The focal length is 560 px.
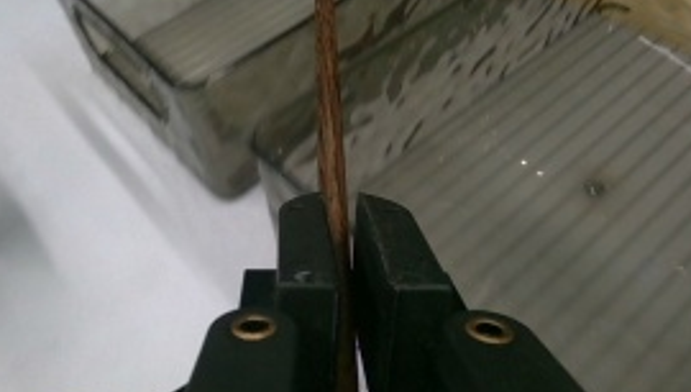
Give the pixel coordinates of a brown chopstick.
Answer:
[328, 108]

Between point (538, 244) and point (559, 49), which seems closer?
point (538, 244)

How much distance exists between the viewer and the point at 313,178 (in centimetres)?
22.9

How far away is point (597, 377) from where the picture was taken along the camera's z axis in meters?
0.22

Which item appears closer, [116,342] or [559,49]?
[116,342]

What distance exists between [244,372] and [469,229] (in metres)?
0.21

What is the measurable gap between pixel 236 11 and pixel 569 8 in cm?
19.6

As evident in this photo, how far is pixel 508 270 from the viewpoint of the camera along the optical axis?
243mm

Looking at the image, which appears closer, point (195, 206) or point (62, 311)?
point (62, 311)

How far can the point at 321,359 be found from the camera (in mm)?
75

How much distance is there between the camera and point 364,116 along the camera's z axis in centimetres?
23.8

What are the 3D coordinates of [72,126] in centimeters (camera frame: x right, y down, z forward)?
(-15.7, -4.0, 30.5)

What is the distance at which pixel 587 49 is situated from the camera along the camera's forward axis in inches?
12.73

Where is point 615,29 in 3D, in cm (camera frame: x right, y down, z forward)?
(15.1, -9.4, 33.2)

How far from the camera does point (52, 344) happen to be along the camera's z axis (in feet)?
0.75

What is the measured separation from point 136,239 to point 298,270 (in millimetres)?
205

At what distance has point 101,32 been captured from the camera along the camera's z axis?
25.4cm

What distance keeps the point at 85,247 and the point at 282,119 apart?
129 mm
